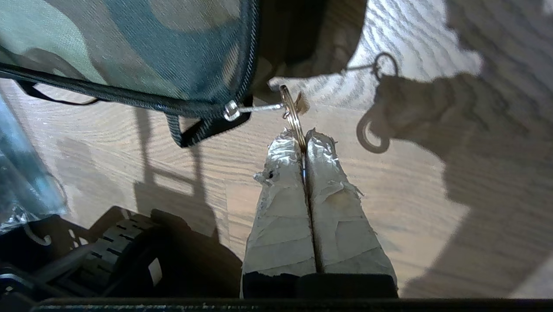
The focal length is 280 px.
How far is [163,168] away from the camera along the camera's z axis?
433 mm

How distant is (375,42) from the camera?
0.813 ft

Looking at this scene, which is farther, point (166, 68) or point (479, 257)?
point (479, 257)

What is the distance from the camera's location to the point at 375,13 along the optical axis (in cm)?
23.9

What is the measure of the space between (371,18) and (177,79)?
180 mm

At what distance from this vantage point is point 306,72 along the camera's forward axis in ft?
0.931

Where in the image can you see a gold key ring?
(293, 113)

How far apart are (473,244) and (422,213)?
0.202 feet

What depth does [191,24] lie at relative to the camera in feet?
0.426

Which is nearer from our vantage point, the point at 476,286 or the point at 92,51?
the point at 92,51

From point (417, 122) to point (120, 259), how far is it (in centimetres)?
42.4

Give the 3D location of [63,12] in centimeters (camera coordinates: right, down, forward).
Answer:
(-11.3, -7.6, 14.9)

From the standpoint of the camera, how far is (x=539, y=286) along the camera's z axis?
290 mm

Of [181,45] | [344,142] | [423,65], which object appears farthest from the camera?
[344,142]

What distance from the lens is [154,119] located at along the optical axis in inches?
15.50

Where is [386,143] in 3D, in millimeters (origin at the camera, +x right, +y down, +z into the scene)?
(111, -13, 285)

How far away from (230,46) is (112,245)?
1.313 ft

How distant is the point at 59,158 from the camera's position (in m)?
0.543
